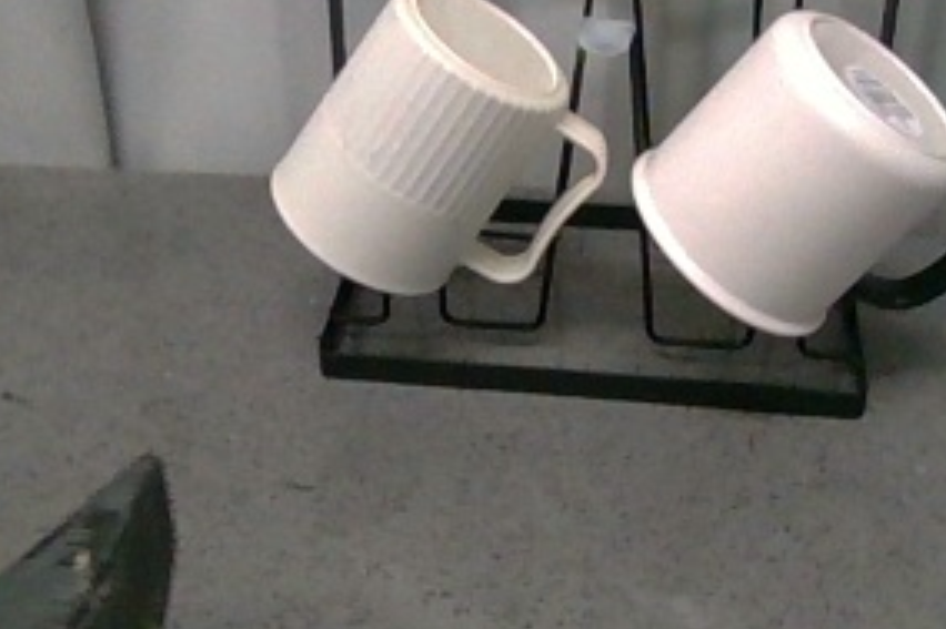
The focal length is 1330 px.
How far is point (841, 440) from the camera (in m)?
0.523
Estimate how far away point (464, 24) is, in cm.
49.7
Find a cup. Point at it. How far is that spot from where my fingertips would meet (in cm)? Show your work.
Where the fingertips would meet: pixel (602, 490), depth ≈ 10.0 cm
Cup: pixel (448, 101), depth ≈ 46.7 cm
Ahead = object depth - fingertip depth = 46.7 - 10.0 = 36.7 cm
Right of the fingertips ≈ -2.6 cm
Down from the fingertips ≈ -5.5 cm
Total distance = √(ahead² + right² + down²) = √(36.7² + (-2.6)² + (-5.5)²) = 37.2 cm
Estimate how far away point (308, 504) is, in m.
0.492
